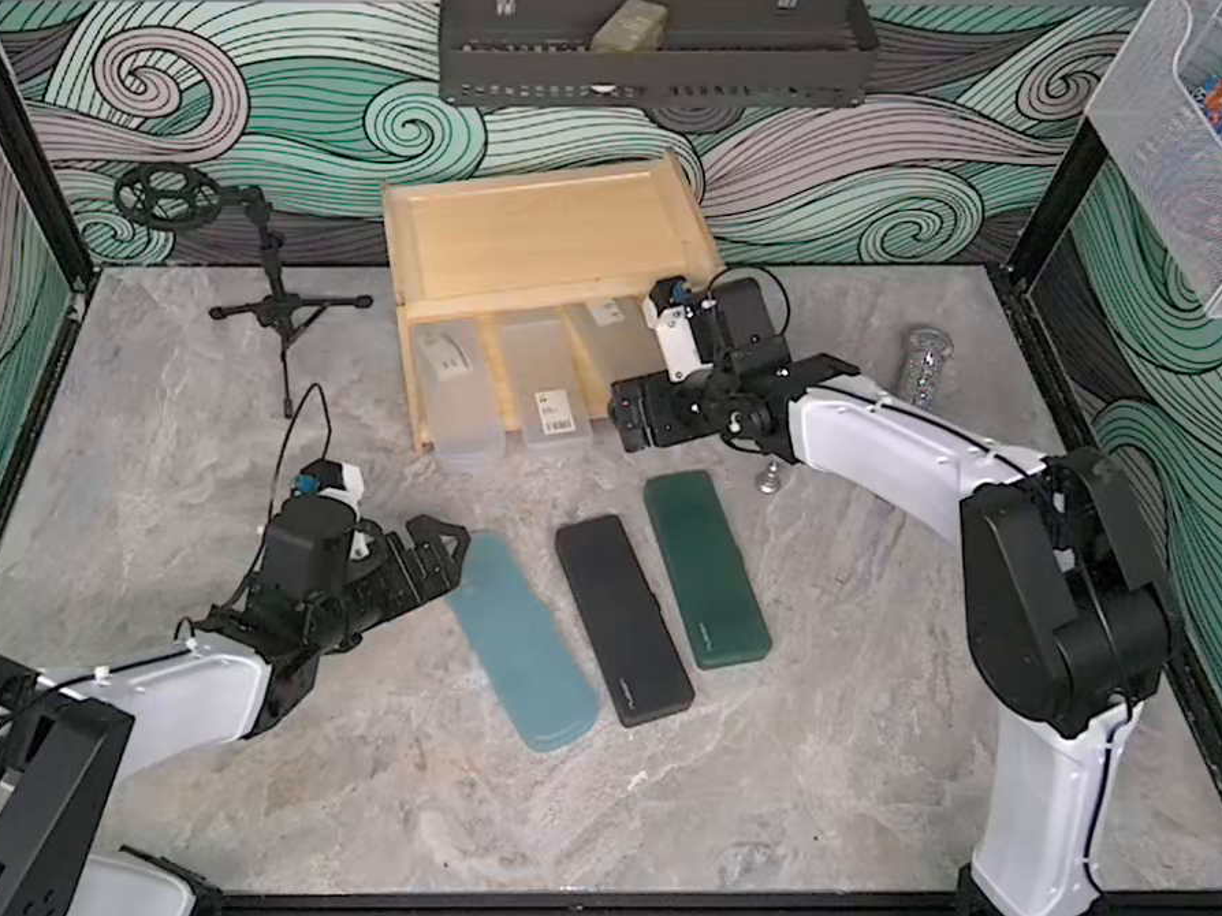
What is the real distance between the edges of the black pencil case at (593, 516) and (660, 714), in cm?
19.7
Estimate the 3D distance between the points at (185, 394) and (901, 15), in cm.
86.8
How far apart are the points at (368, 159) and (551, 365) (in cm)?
32.6
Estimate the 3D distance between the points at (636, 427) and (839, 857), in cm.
38.8
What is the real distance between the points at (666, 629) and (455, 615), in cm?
19.7
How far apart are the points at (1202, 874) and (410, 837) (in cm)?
63.8
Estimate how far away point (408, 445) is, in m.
1.058
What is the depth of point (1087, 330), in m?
1.157
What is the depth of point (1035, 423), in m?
1.092
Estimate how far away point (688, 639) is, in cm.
92.6
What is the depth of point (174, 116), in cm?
111.8
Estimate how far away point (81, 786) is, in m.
0.446
